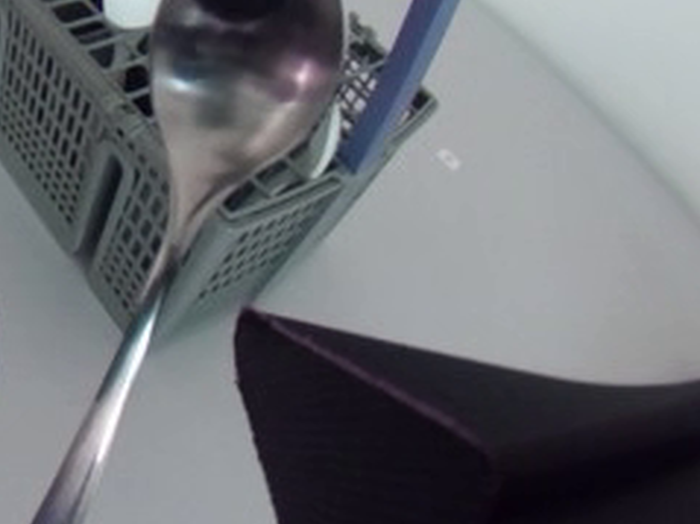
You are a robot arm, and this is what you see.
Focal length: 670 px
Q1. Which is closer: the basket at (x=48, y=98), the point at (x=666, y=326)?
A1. The basket at (x=48, y=98)

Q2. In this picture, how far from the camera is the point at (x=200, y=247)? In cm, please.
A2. 23.4 cm

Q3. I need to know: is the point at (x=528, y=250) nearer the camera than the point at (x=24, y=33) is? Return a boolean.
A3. False

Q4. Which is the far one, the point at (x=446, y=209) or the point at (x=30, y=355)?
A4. The point at (x=446, y=209)

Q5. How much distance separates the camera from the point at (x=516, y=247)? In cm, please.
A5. 48.8 cm

